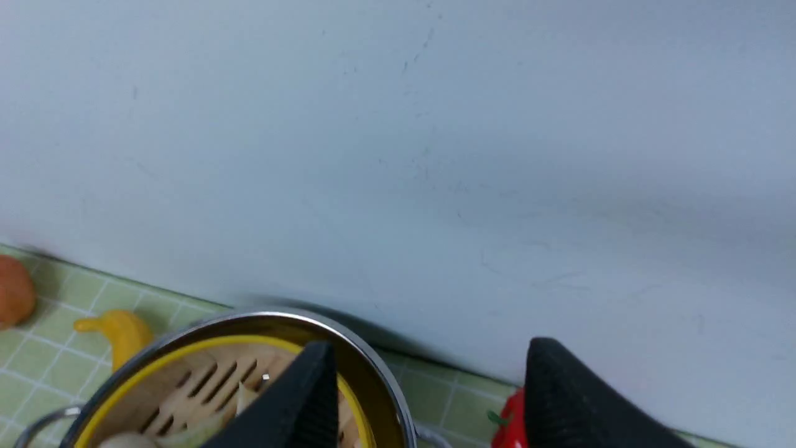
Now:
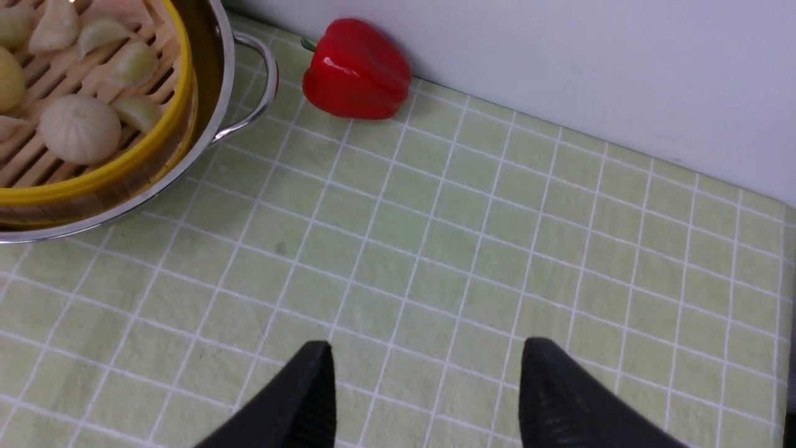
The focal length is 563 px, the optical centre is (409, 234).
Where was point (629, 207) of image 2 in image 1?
out of view
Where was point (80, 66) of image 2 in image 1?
out of view
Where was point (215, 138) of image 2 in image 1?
out of view
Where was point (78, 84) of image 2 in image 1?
out of view
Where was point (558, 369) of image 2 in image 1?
on the gripper
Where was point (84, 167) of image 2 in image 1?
out of view
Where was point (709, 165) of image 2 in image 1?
out of view
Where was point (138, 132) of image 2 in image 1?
out of view
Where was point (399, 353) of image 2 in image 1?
out of view
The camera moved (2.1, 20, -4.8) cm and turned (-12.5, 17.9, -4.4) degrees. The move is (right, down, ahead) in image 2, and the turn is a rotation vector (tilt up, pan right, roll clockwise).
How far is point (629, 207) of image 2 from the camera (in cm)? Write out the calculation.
Match in image 1: out of view, so can't triangulate
Depth ≈ 53.8 cm
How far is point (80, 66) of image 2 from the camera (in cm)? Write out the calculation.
Match in image 1: out of view, so can't triangulate
Depth ≈ 43.4 cm
